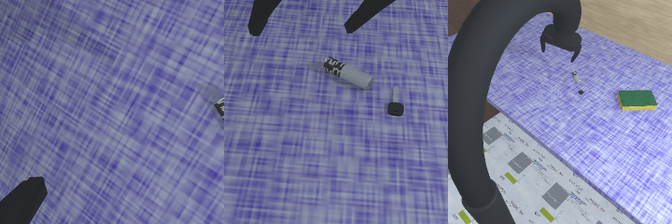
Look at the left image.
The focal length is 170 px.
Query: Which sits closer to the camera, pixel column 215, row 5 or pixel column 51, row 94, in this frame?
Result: pixel column 215, row 5
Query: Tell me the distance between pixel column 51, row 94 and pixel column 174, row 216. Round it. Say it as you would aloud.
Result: nine inches
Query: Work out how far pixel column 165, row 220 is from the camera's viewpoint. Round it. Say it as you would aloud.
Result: seven inches
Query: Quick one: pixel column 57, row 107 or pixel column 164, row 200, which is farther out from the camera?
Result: pixel column 57, row 107
